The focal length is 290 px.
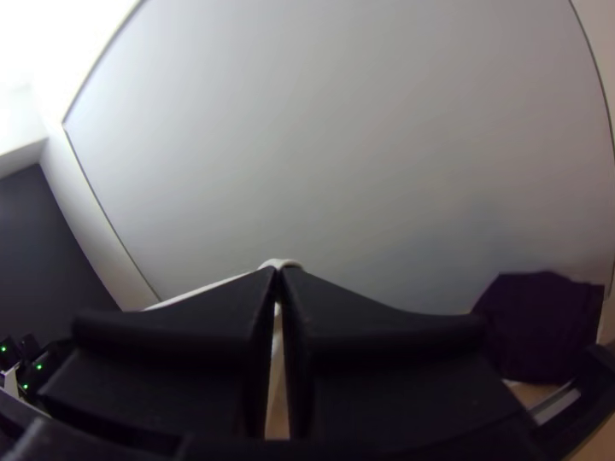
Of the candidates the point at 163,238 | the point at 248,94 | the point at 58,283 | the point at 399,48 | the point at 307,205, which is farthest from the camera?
the point at 58,283

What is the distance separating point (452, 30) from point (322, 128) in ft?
1.322

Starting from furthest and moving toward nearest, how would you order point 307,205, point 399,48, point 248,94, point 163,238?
1. point 163,238
2. point 307,205
3. point 248,94
4. point 399,48

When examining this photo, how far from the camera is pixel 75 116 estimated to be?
90.4 centimetres

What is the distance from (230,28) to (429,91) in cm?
52.2

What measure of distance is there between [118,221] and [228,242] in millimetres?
591

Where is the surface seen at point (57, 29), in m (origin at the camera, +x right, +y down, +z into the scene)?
(-1.121, -0.878, 0.709)

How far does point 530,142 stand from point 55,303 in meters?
2.166

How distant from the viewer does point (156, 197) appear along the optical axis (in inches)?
37.39

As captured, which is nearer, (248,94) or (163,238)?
(248,94)

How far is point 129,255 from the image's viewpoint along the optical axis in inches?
46.35

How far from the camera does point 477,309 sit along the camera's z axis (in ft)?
1.698

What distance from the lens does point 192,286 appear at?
1.116 metres

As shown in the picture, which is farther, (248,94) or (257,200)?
(257,200)

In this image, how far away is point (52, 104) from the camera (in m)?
0.918

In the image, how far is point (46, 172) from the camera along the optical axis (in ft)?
3.843

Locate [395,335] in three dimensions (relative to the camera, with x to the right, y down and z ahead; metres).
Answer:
(0.013, 0.016, 0.041)

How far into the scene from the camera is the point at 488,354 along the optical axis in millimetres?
463

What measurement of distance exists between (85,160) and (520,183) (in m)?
1.582

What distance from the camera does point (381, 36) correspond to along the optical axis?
1.757 ft

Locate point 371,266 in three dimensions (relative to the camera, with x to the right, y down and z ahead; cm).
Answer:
(18.3, 10.6, 82.9)

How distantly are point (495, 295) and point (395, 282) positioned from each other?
35.3 cm
